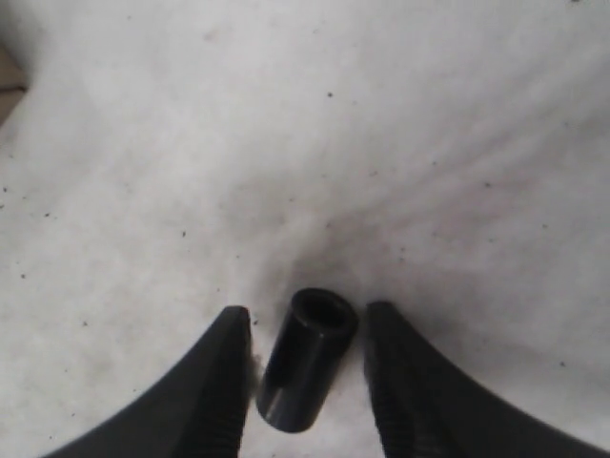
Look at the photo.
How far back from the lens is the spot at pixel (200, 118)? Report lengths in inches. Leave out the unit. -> 4.9
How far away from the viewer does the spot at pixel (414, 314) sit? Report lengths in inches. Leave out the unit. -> 4.7
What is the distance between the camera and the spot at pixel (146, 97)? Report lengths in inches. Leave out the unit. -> 5.0
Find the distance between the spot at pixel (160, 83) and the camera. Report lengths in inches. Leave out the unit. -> 4.9
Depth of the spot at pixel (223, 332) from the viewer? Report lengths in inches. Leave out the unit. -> 3.9
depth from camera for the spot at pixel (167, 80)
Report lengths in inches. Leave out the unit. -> 4.9
